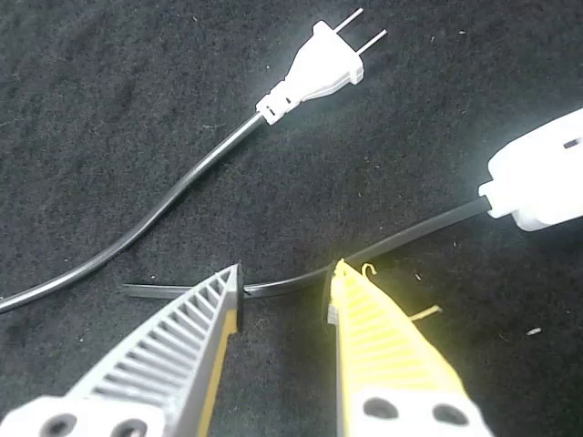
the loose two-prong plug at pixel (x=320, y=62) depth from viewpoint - 148 millimeters.
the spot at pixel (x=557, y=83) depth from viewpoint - 145 millimeters.
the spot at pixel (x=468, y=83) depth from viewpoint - 150 millimeters.
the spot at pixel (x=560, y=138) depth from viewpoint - 125 millimeters.
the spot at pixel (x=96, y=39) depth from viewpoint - 176 millimeters.
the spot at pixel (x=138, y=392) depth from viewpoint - 78 millimeters.
